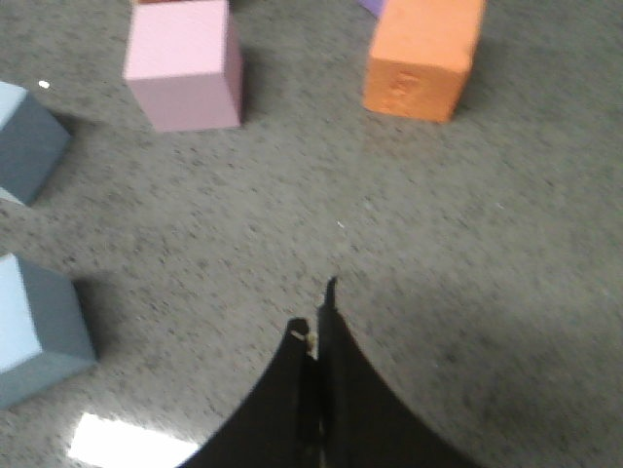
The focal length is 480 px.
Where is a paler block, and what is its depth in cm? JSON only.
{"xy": [182, 73], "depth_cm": 29.2}
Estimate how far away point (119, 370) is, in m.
0.288
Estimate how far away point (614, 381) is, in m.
0.270
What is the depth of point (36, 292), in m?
0.255
